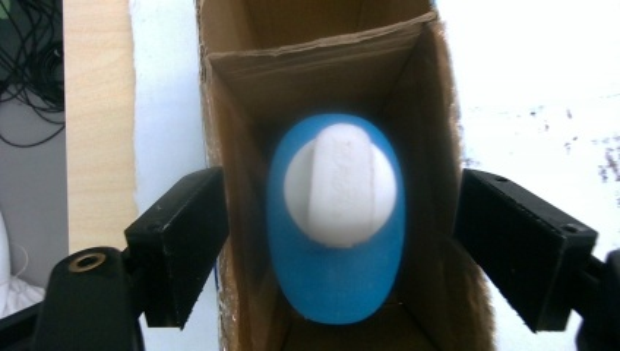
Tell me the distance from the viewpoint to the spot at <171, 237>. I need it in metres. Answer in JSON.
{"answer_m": 0.069}
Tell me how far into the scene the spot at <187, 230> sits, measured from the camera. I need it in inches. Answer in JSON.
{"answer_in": 3.0}
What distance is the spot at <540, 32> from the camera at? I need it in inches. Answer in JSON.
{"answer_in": 11.6}
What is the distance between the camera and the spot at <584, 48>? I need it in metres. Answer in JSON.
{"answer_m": 0.290}
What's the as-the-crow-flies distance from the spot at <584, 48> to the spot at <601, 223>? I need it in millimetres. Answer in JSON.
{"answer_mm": 159}
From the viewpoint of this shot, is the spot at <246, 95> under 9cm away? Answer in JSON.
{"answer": false}
